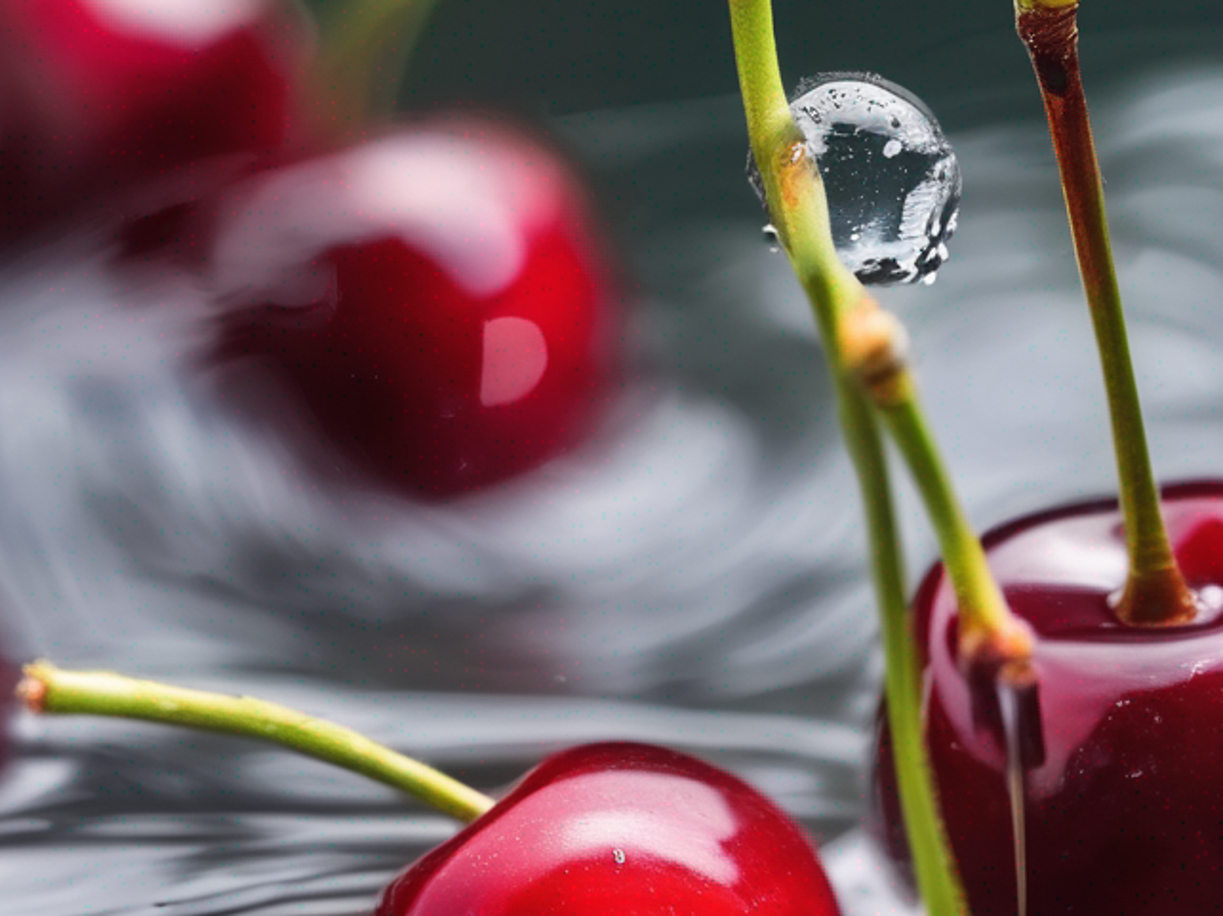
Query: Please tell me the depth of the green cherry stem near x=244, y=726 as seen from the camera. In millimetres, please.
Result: The green cherry stem near x=244, y=726 is at a depth of 189mm.
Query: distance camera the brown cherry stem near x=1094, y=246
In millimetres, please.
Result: In camera coordinates, the brown cherry stem near x=1094, y=246 has a depth of 187mm.
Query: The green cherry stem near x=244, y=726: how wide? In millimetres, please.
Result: To fit around the green cherry stem near x=244, y=726, the fingers should spread 2mm.
